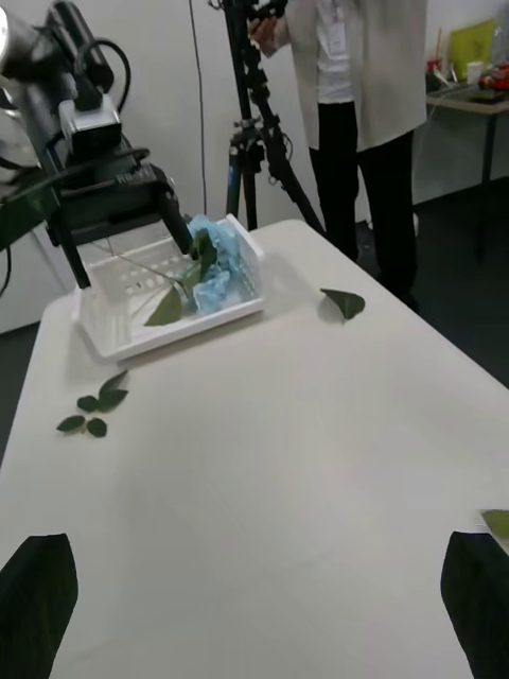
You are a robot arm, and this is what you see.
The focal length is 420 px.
### Let me know how far beyond the spot at (127,410) the spot at (458,131) sits along the viewing direction. Round it. Write numbers in words.
one hundred seventy-eight centimetres

### What's the depth to the spot at (79,543)? Round it. Write numbers in words.
fifty-two centimetres

### Which one is more distant from the lens: the spot at (492,292) or the spot at (154,614)?
the spot at (492,292)

